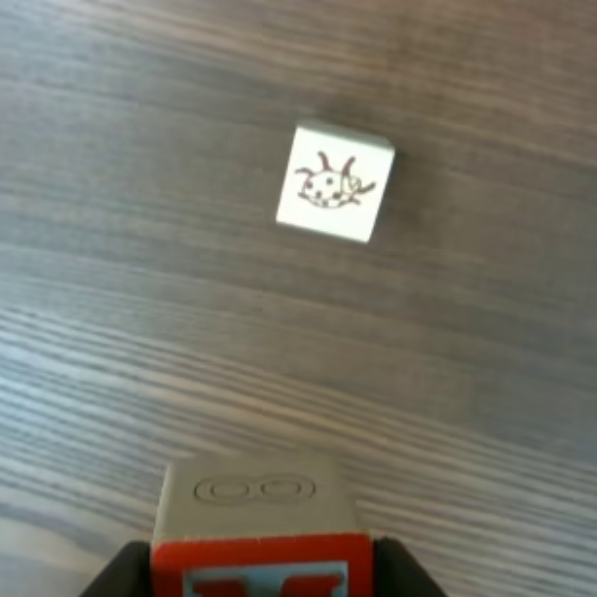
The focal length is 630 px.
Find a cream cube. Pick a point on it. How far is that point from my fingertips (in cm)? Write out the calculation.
Where the fingertips would meet: at (257, 575), depth ≈ 9.5 cm
Cream cube: at (337, 158), depth ≈ 18.8 cm
Forward = object depth − fingertip depth = 18.8 − 9.5 = 9.3 cm
Right of the fingertips ≈ 2.3 cm
Down from the fingertips ≈ -9.1 cm
Straight-line distance = √(forward² + right² + down²) = √(9.3² + 2.3² + (-9.1)²) = 13.2 cm
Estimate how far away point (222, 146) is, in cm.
24.8
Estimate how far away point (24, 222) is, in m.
0.268
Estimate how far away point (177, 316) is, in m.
0.279
